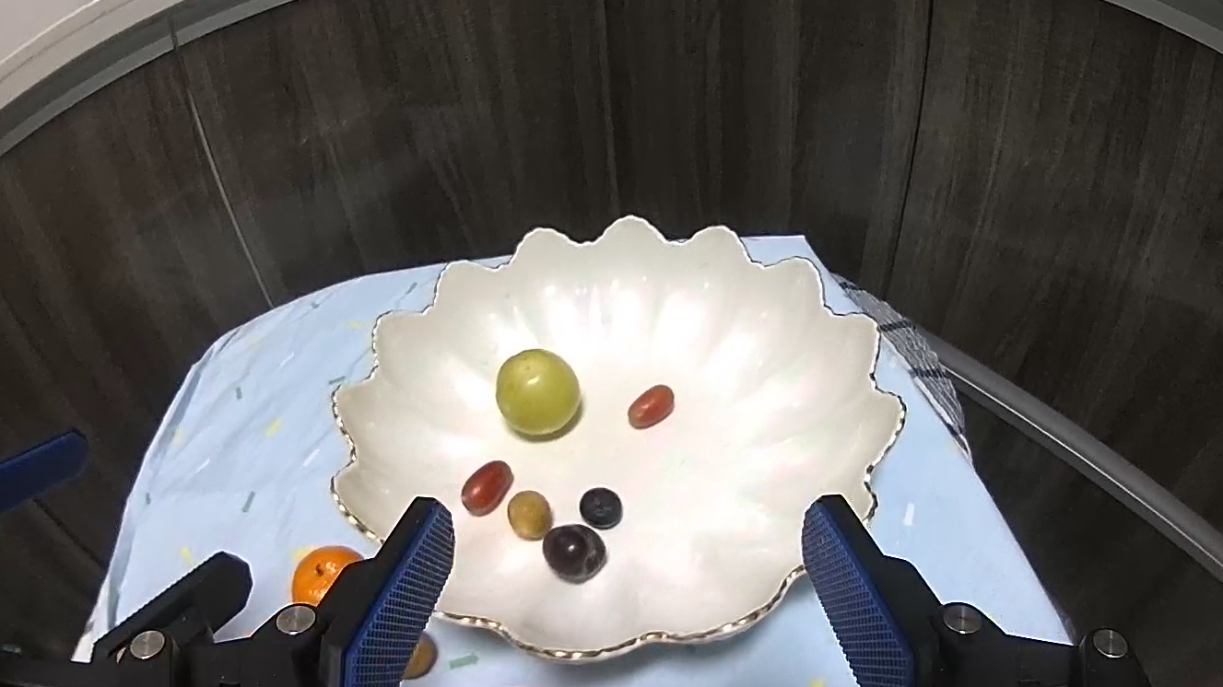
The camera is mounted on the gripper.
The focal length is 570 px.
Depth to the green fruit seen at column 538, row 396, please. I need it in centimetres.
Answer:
30.2 centimetres
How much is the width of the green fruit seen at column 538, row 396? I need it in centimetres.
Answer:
4.6 centimetres
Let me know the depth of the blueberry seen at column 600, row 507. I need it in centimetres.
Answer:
27.1 centimetres
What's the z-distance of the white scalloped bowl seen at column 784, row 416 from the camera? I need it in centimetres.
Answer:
31.1 centimetres
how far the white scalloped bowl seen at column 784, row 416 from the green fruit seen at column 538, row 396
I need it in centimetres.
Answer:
13.7 centimetres
